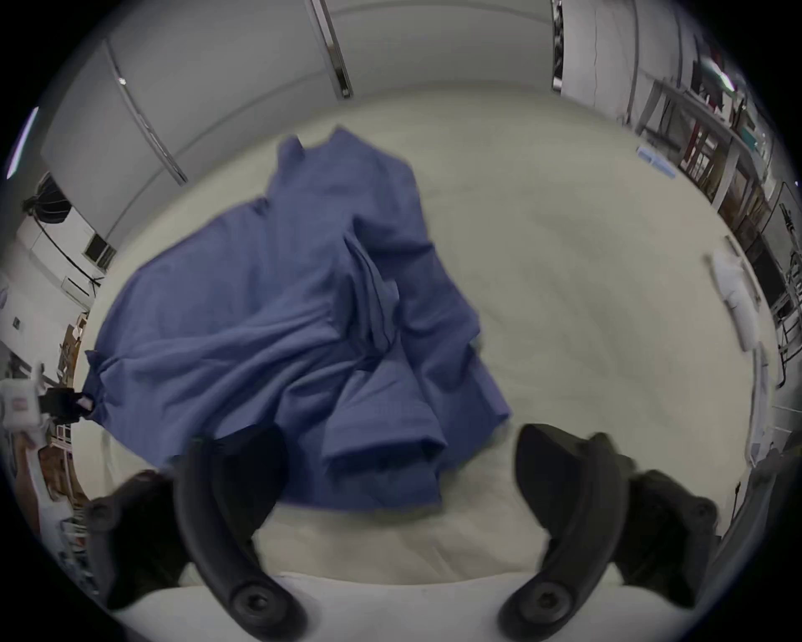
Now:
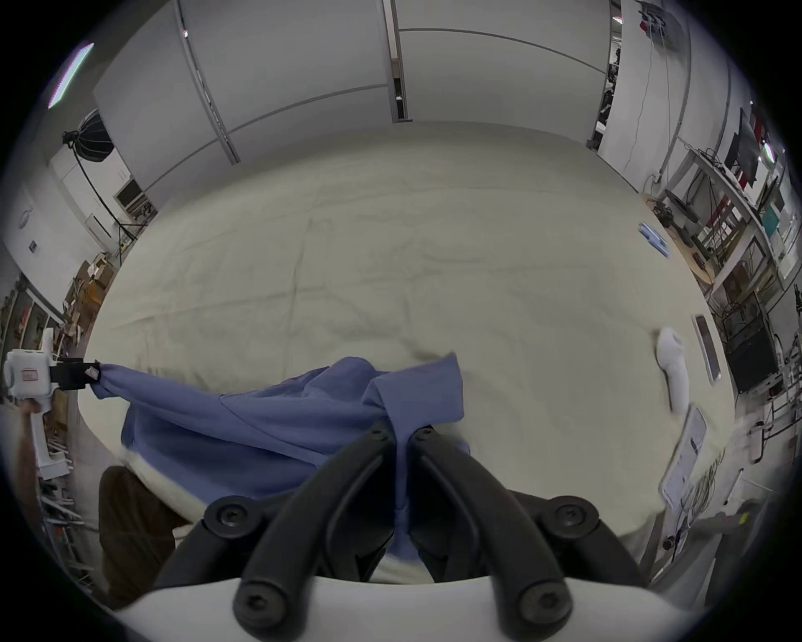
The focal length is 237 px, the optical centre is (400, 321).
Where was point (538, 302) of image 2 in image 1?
[589, 222]
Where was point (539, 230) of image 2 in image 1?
[545, 144]
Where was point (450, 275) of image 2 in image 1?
[440, 202]
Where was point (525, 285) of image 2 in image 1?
[560, 201]
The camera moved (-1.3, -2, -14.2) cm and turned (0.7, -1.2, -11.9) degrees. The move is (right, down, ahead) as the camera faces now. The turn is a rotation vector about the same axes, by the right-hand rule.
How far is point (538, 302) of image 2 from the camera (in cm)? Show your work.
In image 1: (589, 222)
Lens distortion: too large to triangulate
Depth by eye ≈ 28.2 cm
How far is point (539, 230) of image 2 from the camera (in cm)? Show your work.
In image 1: (545, 144)
Lens distortion: too large to triangulate
Depth by eye ≈ 34.3 cm
